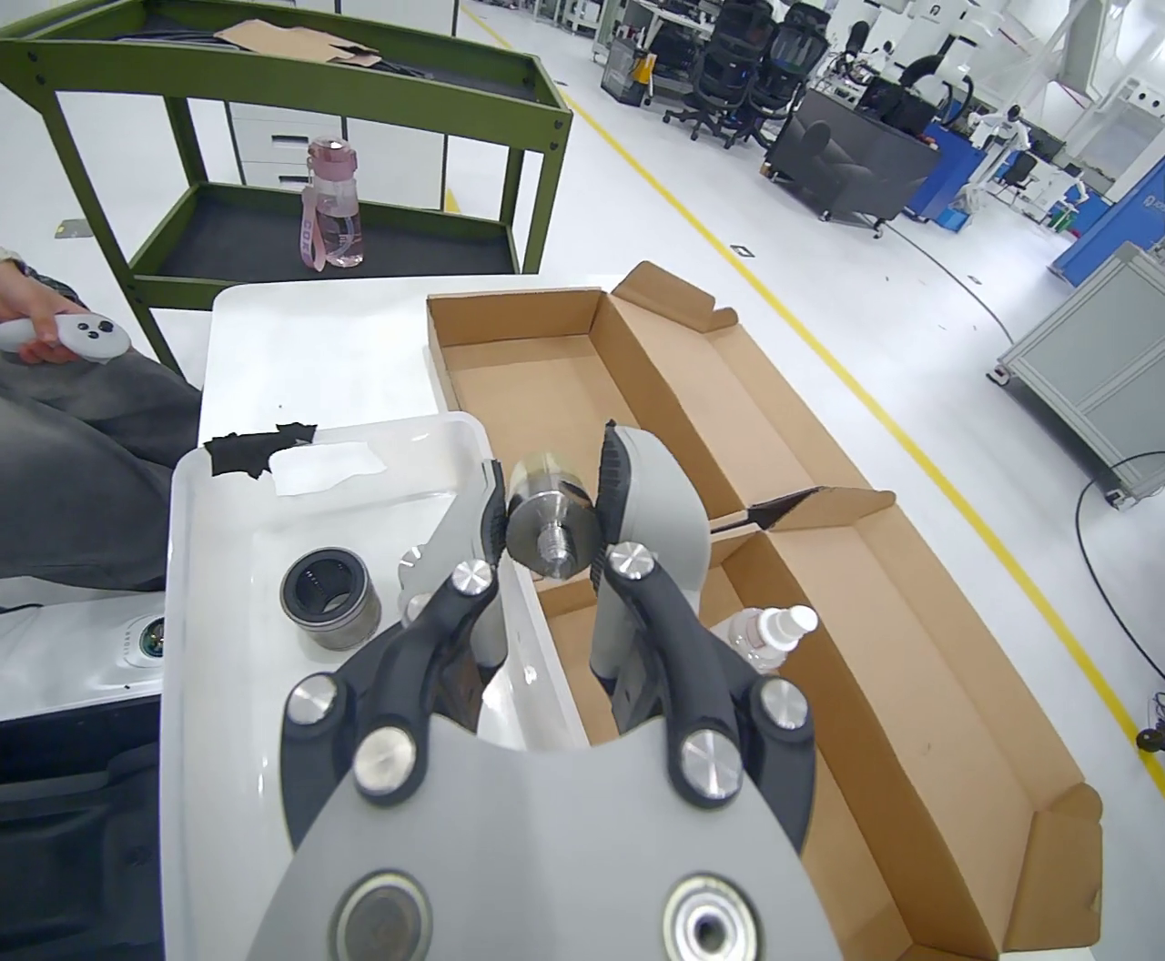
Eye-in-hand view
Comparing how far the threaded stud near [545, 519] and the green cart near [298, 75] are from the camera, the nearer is the threaded stud.
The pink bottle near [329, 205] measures 9 centimeters across.
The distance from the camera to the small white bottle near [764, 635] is 26 centimeters.
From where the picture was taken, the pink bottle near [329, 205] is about 75 centimeters away.
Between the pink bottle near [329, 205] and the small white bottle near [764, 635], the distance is 92 centimeters.
